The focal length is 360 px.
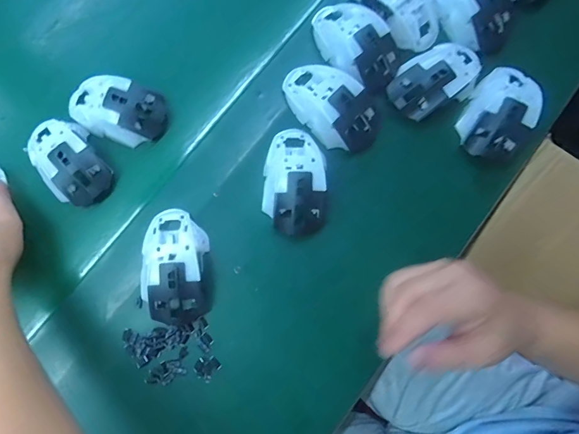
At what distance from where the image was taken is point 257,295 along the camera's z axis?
0.383 meters

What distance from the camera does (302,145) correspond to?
39.5 centimetres

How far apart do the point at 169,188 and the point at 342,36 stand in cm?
26.1

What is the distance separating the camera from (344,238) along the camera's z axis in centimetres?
41.0

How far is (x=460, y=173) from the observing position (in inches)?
16.83

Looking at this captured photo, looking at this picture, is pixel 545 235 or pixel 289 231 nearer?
pixel 289 231

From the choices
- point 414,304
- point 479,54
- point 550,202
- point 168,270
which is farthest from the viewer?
point 550,202

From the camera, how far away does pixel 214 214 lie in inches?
15.97

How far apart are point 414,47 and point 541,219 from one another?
0.959 feet

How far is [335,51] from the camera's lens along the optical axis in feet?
1.371

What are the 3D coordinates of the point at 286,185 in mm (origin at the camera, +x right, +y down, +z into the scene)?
(-4, -33, 373)

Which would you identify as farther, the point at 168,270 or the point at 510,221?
the point at 510,221

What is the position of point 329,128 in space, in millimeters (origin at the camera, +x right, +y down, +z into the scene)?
(42, -95, 396)

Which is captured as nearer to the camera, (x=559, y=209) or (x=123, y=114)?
(x=123, y=114)

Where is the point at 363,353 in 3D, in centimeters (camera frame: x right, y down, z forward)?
(7.4, 14.0, 38.1)

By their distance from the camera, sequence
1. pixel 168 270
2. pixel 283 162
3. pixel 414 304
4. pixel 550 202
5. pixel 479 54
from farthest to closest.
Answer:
pixel 550 202
pixel 479 54
pixel 283 162
pixel 168 270
pixel 414 304

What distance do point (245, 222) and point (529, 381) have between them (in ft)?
1.236

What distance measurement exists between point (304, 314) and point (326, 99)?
0.229 m

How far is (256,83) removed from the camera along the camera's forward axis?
1.408 ft

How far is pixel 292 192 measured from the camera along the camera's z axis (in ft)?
1.224

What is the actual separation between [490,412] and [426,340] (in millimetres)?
235

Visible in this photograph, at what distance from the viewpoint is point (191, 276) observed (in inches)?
13.72

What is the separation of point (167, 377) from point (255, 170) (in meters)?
0.241
